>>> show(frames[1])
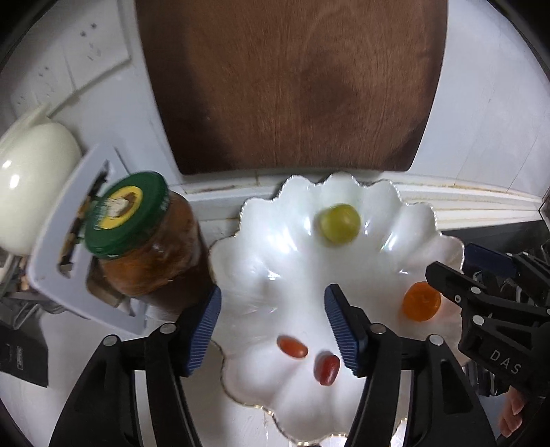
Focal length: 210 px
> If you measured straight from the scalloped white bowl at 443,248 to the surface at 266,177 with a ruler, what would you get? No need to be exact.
24 cm.
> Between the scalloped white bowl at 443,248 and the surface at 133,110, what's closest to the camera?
The surface at 133,110.
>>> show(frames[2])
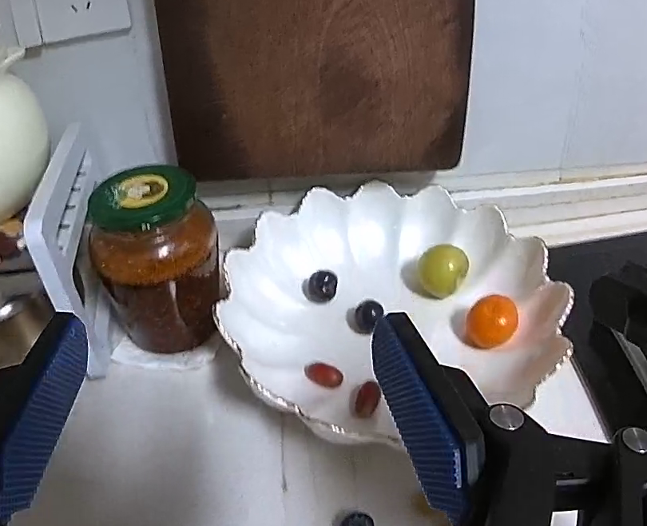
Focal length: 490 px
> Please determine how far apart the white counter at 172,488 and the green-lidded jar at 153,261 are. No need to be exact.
17 cm.
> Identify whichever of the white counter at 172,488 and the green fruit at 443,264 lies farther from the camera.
The green fruit.
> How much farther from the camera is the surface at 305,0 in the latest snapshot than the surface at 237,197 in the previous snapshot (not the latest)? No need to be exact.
7 cm.
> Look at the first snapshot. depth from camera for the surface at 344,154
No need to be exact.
20 cm.
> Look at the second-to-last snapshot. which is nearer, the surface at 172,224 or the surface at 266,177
The surface at 172,224.
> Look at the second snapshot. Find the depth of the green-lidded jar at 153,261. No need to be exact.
34 cm.
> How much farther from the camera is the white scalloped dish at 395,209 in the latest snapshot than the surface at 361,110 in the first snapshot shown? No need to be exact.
33 cm.
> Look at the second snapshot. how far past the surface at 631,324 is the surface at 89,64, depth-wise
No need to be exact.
23 cm.
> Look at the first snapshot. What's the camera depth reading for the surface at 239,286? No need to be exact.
20 cm.
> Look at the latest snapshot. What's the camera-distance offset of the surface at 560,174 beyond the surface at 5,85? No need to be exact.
24 cm.
